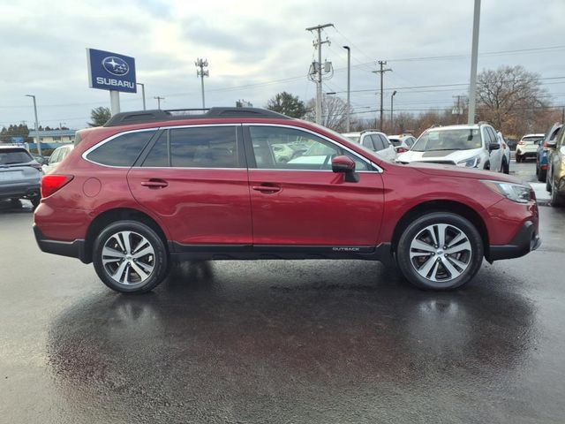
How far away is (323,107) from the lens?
75.1 m

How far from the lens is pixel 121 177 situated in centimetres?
443

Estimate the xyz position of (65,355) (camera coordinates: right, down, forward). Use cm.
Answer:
(-167, 110, 335)

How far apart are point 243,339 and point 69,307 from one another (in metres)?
1.97

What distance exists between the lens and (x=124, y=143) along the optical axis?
15.0ft

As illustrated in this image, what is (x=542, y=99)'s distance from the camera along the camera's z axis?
65312 mm

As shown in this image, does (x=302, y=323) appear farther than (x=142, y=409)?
Yes

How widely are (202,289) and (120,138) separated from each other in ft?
6.01

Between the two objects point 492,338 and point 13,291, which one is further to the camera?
point 13,291

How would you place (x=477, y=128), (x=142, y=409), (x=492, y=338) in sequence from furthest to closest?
(x=477, y=128)
(x=492, y=338)
(x=142, y=409)

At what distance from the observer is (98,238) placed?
448cm

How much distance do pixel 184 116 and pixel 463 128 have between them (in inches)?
331

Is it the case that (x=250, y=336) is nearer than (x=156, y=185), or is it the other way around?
(x=250, y=336)

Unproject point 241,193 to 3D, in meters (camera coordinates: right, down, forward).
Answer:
(-0.41, -0.18, 4.30)

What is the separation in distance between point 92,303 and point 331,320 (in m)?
2.44

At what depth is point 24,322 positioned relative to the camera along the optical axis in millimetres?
3973

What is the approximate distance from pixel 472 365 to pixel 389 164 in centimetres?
205

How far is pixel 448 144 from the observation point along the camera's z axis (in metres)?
10.5

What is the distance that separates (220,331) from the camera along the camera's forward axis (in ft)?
12.0

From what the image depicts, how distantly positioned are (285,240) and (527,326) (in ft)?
7.39

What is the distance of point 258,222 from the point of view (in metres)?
4.35

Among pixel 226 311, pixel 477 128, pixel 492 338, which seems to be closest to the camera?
pixel 492 338

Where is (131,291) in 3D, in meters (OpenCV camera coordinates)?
(-1.58, 0.84, 4.56)
